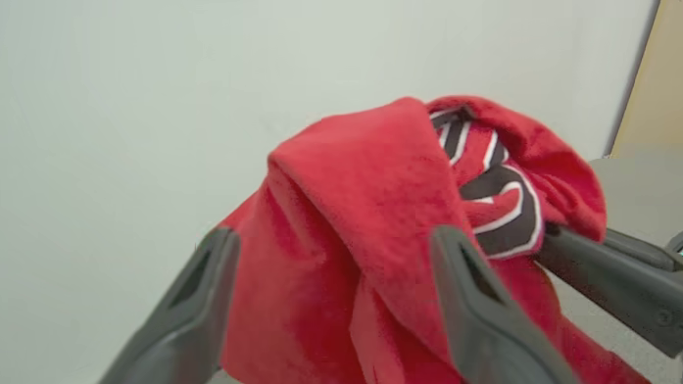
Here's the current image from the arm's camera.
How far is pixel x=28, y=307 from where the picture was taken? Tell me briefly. The camera depth at pixel x=28, y=307 is 0.571 m.
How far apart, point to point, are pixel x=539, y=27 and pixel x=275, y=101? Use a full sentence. Measured in 3D, the distance from pixel x=539, y=27 to pixel x=275, y=101 is 0.715 m.
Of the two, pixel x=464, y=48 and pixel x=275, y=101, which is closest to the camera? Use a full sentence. Weighing pixel x=464, y=48 against pixel x=275, y=101 for camera distance, the nearer is pixel x=275, y=101.
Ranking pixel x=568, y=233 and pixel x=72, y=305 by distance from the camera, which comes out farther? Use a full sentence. Of pixel x=568, y=233 and pixel x=72, y=305, the one farther from the camera is pixel x=72, y=305.
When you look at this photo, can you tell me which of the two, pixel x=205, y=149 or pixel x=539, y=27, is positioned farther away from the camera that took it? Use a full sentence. Between pixel x=205, y=149 and pixel x=539, y=27, the greater distance from the camera belongs to pixel x=539, y=27.
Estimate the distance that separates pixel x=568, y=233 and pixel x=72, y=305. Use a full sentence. Measured point to point, pixel x=568, y=233 and pixel x=72, y=305 are 0.627 m apart.
